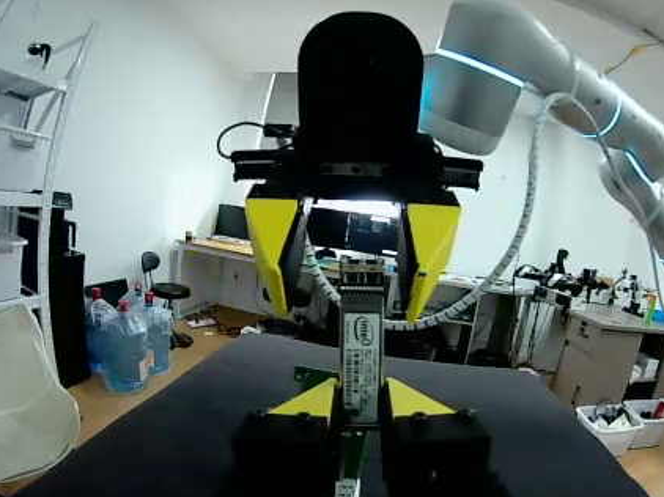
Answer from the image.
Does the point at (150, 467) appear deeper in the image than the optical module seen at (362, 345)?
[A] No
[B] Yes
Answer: [B] Yes
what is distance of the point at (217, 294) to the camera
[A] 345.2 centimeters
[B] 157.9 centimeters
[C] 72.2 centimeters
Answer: [A] 345.2 centimeters
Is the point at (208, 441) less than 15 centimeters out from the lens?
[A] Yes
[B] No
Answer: [B] No
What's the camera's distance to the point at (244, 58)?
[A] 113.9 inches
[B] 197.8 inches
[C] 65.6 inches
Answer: [A] 113.9 inches
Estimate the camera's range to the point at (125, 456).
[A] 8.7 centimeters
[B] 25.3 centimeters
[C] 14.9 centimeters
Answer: [B] 25.3 centimeters
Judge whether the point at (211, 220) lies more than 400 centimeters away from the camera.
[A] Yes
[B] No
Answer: [B] No
